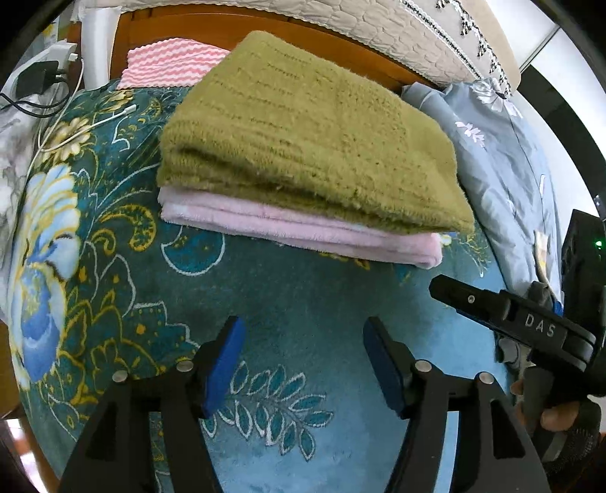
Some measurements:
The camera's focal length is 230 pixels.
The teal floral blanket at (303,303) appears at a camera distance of 19 cm.
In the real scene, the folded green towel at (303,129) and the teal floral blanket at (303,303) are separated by 13 cm, point to point.
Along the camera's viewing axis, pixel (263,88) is 14 cm out.
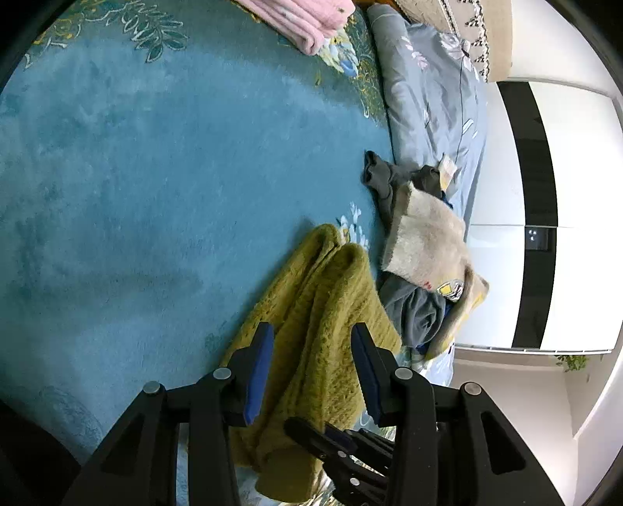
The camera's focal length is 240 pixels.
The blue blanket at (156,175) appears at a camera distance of 14 cm.
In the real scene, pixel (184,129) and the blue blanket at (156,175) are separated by 5 cm, point to point.
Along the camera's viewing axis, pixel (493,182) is 117 cm out.
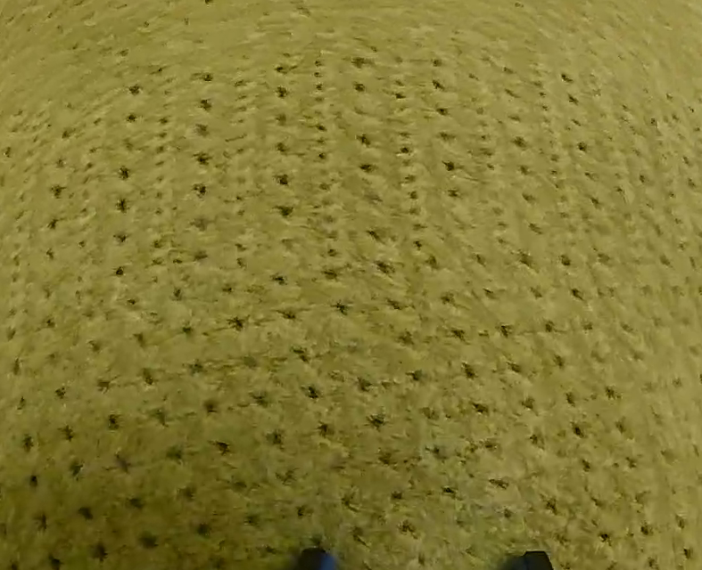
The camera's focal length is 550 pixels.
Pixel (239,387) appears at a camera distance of 11 cm.
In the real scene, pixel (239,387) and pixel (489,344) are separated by 6 cm, point to point.
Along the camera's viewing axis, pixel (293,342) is 12 cm out.
